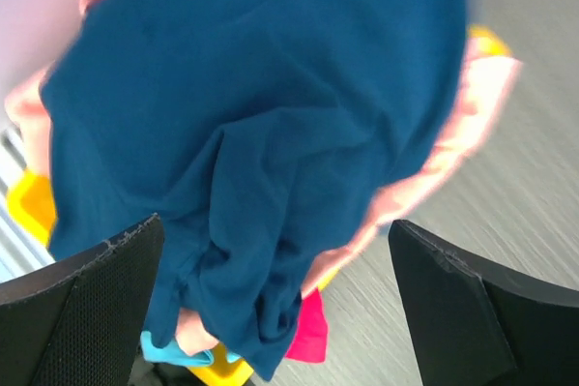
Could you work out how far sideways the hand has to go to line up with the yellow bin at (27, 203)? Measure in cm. Taken left-right from the claw, the yellow bin at (27, 203) is located 21.2 centimetres to the left.
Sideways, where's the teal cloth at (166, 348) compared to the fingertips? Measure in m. The lateral move that lines the hand up with the teal cloth at (166, 348) is 0.091 metres to the left.
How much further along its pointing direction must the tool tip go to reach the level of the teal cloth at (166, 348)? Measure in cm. Looking down the gripper's axis, the fingertips are behind the teal cloth at (166, 348) by 0.7 centimetres.
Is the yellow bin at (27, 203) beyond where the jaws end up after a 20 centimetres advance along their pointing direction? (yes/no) no
